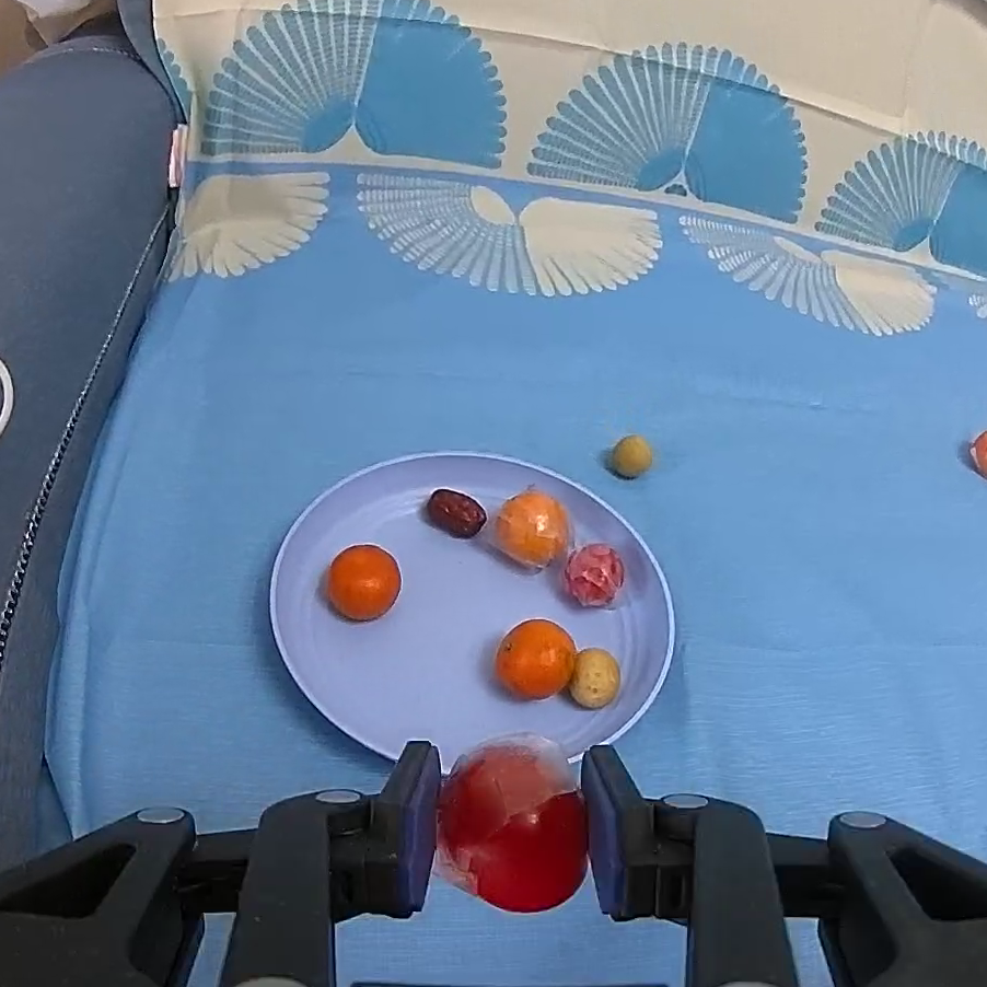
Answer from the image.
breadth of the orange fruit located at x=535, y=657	36 millimeters
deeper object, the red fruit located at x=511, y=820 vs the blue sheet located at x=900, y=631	the blue sheet
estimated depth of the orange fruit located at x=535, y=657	364 millimeters
